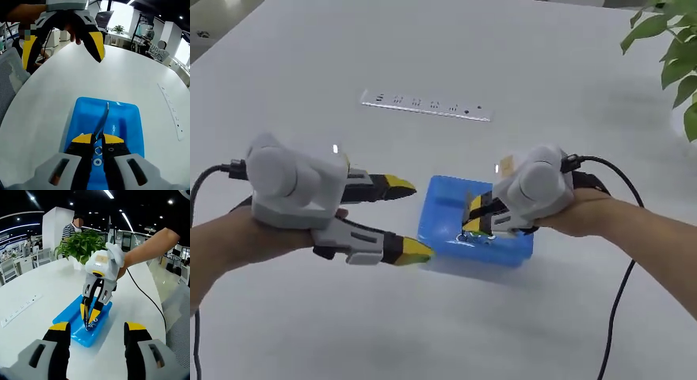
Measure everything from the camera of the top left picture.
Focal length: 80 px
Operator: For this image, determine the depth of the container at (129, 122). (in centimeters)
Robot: Around 16.1cm.
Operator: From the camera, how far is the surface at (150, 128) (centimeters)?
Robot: Approximately 17.5cm.
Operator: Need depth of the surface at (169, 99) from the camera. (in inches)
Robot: It's roughly 10.4in from the lens.
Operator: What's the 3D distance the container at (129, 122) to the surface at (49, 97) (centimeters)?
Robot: approx 21.2cm
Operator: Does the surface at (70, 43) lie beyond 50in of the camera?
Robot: No.
